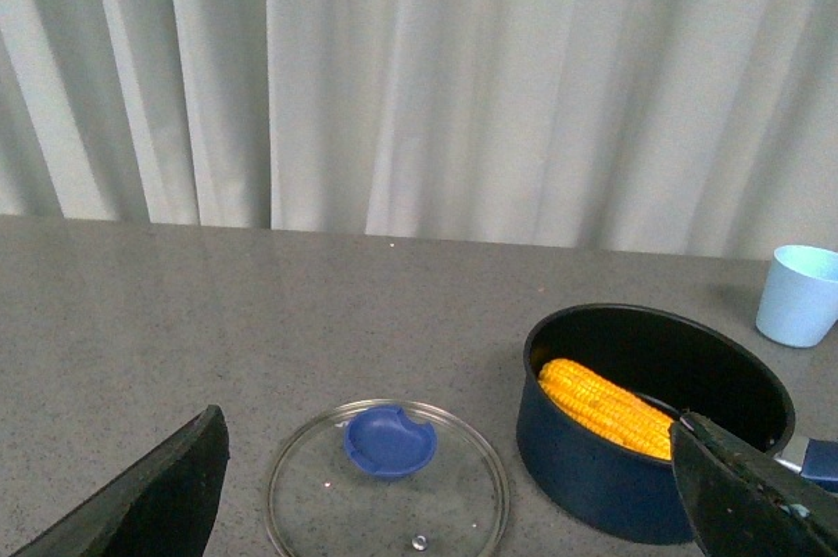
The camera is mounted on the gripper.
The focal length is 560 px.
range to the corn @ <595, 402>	0.388 meters.
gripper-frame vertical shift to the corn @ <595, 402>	0.179 meters down.
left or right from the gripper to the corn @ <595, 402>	Right.
